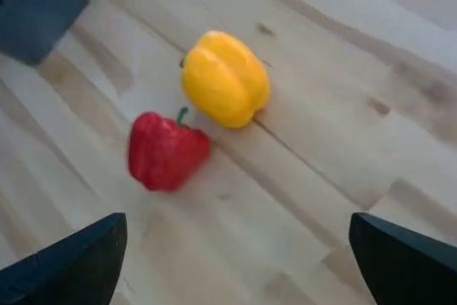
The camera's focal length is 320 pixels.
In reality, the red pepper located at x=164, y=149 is 7 cm wide.
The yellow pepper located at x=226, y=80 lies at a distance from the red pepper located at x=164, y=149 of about 8 cm.
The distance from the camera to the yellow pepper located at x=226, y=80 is 27 cm.
